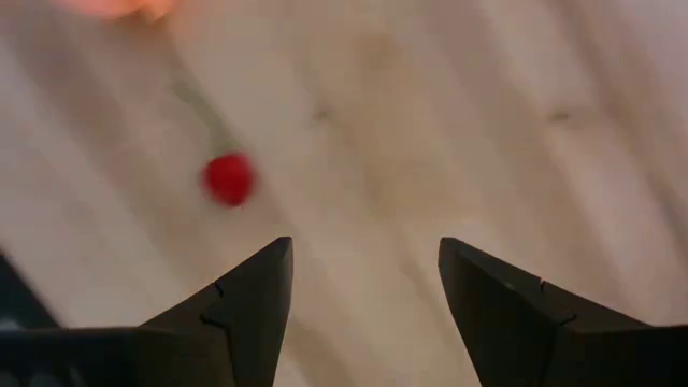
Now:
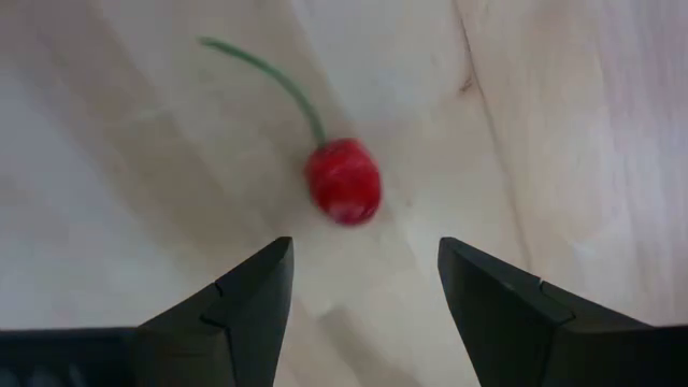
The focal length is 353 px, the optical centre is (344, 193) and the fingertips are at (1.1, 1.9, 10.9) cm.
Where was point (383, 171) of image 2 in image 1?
[265, 176]
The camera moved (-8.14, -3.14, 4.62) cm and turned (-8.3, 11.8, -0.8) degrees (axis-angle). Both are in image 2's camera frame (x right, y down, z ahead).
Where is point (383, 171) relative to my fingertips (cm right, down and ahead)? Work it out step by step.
Same point in image 1: (265, 176)
Lens distortion: small
Corrected for the turn = (265, 176) rotated by (8.3, -11.8, 0.8) degrees = (182, 119)
Shift in x = 182 - 383 = -201 px
Pixels from centre = 182 - 344 = -162 px
Depth = (focal length · move right - pixels from centre · move ahead) / shift = (353 · (-8.14) - (-162) · 4.62) / (-201) = (-2873.42 - (-748.44)) / (-201) = -2124.98 / (-201) = 10.6 cm
Right of the camera = (x - centre x) · depth / focal length = (383 - 344) · 10.6 / 353 = 1.2 cm
Down from the camera = (y - centre y) · depth / focal length = (171 - 193) · 10.6 / 353 = -0.7 cm
Offset = (right, down, depth) - fingertips = (1.2, -0.7, 10.6) - (1.1, 1.9, 10.9) = (0.1, -2.6, -0.3) cm
Would closing now pinch that exact spot? no
